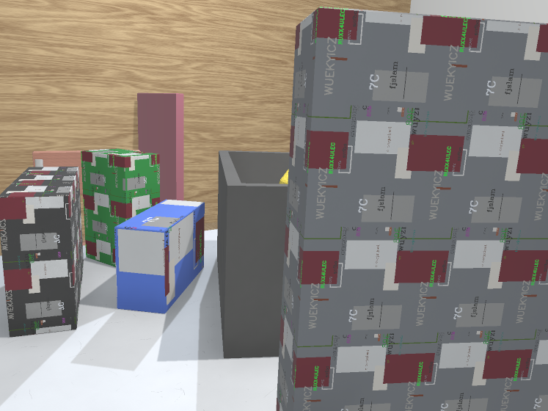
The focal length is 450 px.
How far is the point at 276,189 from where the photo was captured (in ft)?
1.338

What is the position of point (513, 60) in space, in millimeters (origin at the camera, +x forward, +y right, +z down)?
(230, 121, -73)

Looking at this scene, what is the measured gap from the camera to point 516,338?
26.8cm

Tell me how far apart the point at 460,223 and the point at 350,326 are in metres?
0.082

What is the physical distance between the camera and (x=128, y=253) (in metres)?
0.512

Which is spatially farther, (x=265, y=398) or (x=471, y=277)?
(x=265, y=398)

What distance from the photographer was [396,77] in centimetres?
22.3

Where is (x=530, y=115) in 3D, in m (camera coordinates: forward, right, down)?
(0.238, 0.133, -0.047)

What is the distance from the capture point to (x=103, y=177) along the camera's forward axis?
0.641 m

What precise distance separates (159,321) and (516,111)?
41.1 centimetres

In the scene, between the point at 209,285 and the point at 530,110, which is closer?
the point at 530,110

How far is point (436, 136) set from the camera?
9.18 inches

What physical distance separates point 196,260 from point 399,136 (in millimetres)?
455

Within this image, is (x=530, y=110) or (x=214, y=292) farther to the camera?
(x=214, y=292)

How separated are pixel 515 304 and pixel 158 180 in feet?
1.703

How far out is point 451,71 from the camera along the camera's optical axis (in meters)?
0.227

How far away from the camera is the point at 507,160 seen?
0.793 ft
